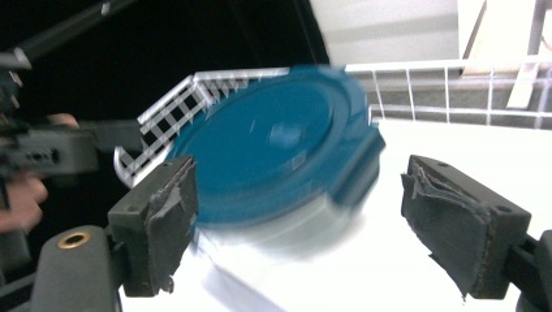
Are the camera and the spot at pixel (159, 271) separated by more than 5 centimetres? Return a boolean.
True
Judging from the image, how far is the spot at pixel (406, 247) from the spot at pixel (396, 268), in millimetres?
30 millimetres
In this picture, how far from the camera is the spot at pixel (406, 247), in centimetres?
34.3 centimetres
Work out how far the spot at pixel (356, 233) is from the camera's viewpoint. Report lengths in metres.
0.384 metres
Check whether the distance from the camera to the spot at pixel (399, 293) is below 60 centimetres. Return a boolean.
True
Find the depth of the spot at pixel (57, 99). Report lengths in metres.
0.837 metres
